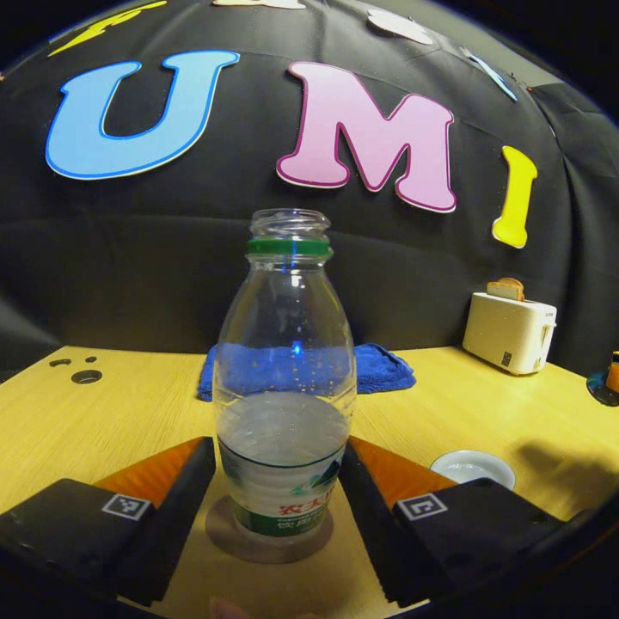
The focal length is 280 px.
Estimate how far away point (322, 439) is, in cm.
10.2
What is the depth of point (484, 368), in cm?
45.8
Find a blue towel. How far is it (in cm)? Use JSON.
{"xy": [384, 372], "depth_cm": 40.8}
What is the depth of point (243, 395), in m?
0.102
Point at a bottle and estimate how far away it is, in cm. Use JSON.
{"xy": [285, 358], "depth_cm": 9.8}
